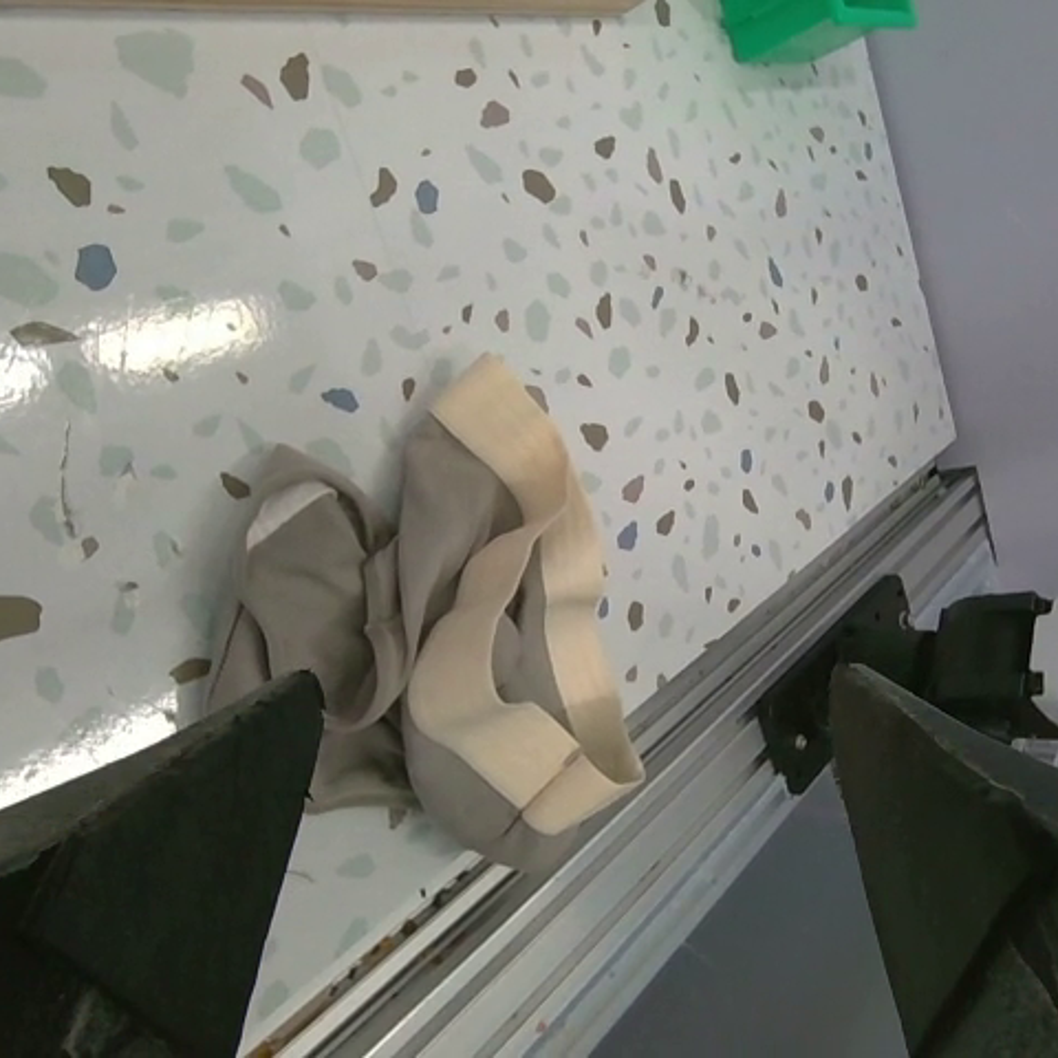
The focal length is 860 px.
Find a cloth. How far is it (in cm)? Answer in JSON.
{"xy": [446, 633], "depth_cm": 31.0}
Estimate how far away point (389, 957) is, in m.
0.344
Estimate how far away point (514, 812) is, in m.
0.342
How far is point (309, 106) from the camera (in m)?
0.343
